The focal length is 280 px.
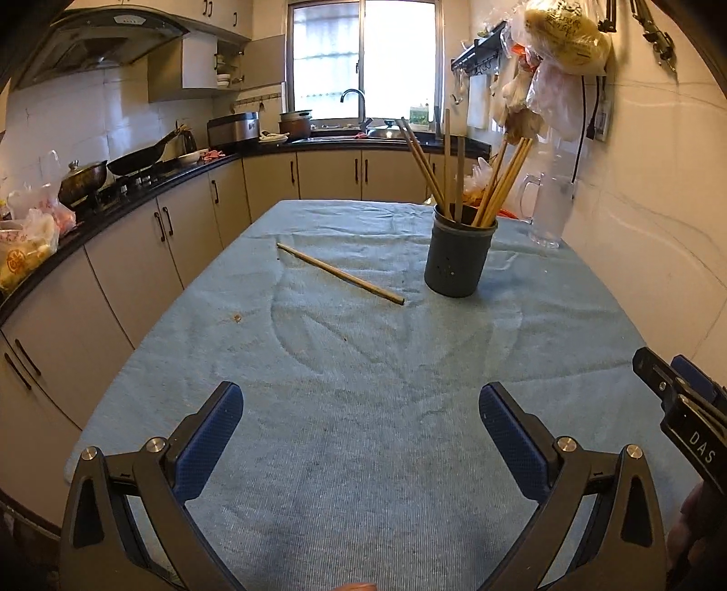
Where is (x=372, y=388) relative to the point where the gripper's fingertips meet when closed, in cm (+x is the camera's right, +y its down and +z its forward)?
(0.9, 4.0, 10.6)

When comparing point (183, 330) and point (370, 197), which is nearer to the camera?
point (183, 330)

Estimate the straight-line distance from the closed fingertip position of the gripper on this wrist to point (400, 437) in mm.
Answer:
102

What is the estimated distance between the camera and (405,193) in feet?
4.873

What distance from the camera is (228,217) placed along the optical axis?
1.404 metres

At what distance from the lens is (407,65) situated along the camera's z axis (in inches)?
57.96

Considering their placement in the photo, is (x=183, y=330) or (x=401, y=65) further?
(x=401, y=65)

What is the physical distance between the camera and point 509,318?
313 millimetres

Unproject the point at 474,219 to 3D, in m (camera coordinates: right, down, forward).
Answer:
(0.143, -0.106, 0.325)

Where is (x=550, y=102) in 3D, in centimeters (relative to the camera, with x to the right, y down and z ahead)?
(53.1, -56.6, 49.7)

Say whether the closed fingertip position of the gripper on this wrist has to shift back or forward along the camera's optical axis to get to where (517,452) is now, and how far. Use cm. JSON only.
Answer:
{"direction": "back", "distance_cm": 5.8}

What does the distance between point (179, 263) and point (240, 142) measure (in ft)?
2.816

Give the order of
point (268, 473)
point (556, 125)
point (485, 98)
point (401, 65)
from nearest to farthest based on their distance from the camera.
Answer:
point (268, 473)
point (556, 125)
point (485, 98)
point (401, 65)

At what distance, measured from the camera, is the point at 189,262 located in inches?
43.50

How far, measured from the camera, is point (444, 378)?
245 mm

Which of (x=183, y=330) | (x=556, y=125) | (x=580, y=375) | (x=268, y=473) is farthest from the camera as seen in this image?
(x=556, y=125)

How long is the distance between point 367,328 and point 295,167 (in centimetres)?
144.9

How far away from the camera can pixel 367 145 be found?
1343mm

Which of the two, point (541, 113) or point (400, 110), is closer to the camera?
point (541, 113)

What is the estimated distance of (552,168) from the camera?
69.6cm

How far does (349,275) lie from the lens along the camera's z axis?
1.212 feet

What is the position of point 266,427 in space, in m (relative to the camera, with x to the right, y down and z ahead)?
(-0.077, 0.100, 0.200)

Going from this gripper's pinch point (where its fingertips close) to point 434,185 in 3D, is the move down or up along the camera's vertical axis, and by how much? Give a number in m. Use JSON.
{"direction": "up", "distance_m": 0.178}

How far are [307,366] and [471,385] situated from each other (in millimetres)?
154

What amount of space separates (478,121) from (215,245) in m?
1.682

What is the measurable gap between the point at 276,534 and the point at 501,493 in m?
0.161

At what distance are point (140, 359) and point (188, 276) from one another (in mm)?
1053
